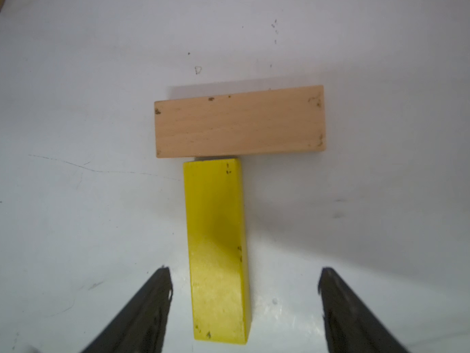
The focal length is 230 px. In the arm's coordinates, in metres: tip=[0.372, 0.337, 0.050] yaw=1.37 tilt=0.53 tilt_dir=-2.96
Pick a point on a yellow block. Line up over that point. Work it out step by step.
Yellow block: pixel (215, 248)
Spot straight below the gripper: (257, 251)
Offset right in the picture ≈ -0.020 m
Offset up in the picture ≈ 0.004 m
Picture right, in the arm's axes = (cos(yaw), sin(yaw)) = (cos(1.37), sin(1.37)) = (0.199, 0.980)
Picture up, in the arm's axes = (-sin(yaw), cos(yaw)) = (-0.980, 0.199)
Move = offset right × picture right + offset up × picture up = -0.020 × (0.199, 0.980) + 0.004 × (-0.980, 0.199) = (-0.008, -0.019) m
Goal = tip + move = (0.372, 0.337) + (-0.008, -0.019) = (0.364, 0.318) m
Length of the move = √((-0.008)² + (-0.019)²) = 0.021 m
Lined up before the move (within 0.02 m)? 0.021 ≥ 0.02, so no
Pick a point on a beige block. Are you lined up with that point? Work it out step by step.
Beige block: pixel (239, 122)
Spot straight below the gripper: (257, 251)
Offset right in the picture ≈ -0.007 m
Offset up in the picture ≈ 0.066 m
Picture right, in the arm's axes = (cos(yaw), sin(yaw)) = (cos(1.37), sin(1.37)) = (0.199, 0.980)
Picture up, in the arm's axes = (-sin(yaw), cos(yaw)) = (-0.980, 0.199)
Move = offset right × picture right + offset up × picture up = -0.007 × (0.199, 0.980) + 0.066 × (-0.980, 0.199) = (-0.066, 0.006) m
Goal = tip + move = (0.372, 0.337) + (-0.066, 0.006) = (0.306, 0.343) m
Length of the move = √((-0.066)² + 0.006²) = 0.066 m
Lined up (within 0.02 m)? 0.066 ≥ 0.02, so no
